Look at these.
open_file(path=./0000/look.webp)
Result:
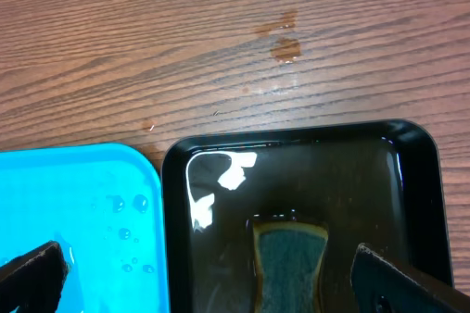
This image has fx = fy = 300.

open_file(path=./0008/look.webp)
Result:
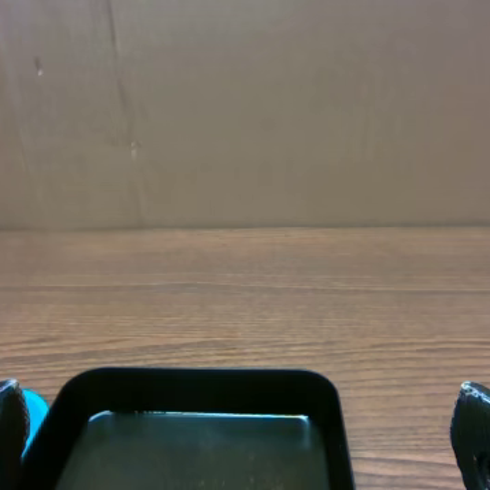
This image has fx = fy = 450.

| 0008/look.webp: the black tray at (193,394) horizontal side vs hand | left |
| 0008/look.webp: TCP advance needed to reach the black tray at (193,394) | 175 mm |
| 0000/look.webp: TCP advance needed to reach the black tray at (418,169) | 116 mm |
